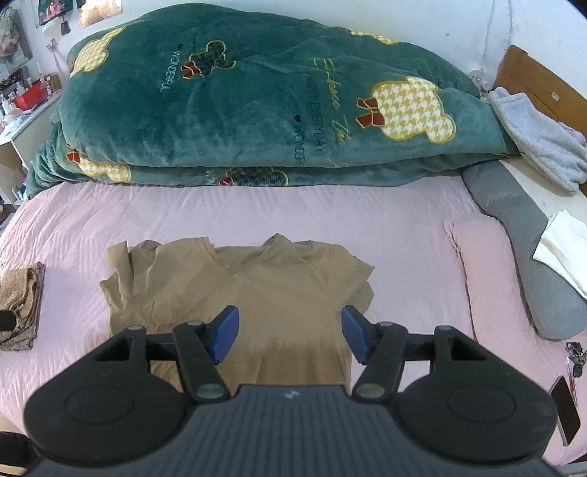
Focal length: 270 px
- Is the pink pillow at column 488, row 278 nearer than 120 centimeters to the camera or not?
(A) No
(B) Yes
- (B) Yes
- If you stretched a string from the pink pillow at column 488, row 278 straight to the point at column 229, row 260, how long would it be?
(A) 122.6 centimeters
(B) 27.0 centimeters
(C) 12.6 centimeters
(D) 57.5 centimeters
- (D) 57.5 centimeters
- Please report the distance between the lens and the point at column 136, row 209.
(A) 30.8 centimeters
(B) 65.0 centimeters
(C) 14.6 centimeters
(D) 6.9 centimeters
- (B) 65.0 centimeters
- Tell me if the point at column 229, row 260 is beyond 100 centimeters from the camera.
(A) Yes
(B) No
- (B) No
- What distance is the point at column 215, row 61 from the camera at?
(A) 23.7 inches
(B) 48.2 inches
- (A) 23.7 inches
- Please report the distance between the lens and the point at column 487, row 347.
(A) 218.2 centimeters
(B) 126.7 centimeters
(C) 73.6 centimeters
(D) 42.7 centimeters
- (D) 42.7 centimeters
